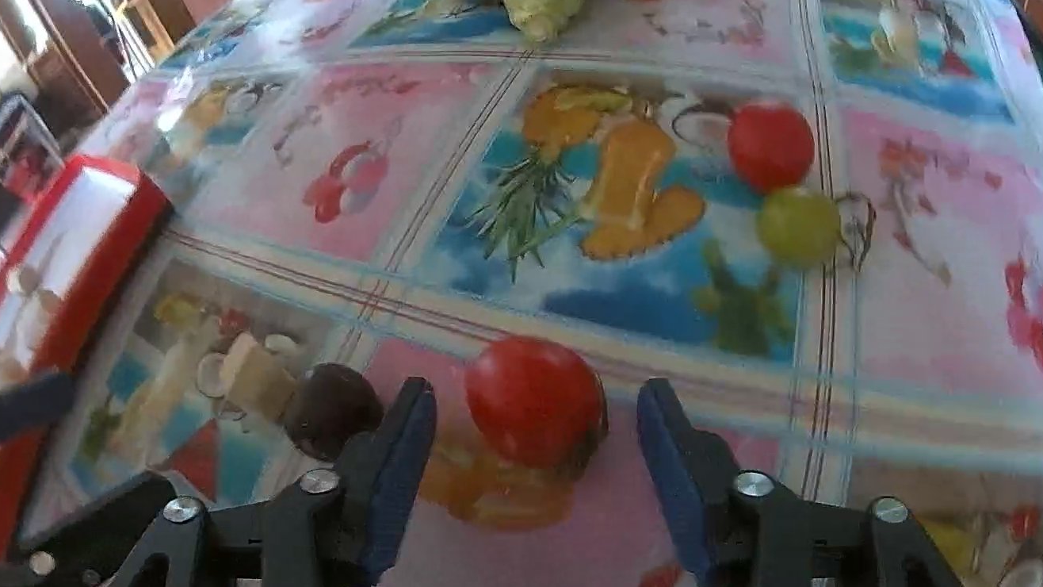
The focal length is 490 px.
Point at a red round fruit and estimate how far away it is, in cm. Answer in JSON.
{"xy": [536, 400], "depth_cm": 10.6}
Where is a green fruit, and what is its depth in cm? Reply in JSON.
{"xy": [799, 223], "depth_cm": 12.6}
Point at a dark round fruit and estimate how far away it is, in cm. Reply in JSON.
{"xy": [334, 408], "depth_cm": 11.7}
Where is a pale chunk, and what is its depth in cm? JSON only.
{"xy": [258, 372], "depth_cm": 12.7}
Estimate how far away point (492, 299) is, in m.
0.152
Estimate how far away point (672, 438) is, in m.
0.090
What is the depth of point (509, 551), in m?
0.108
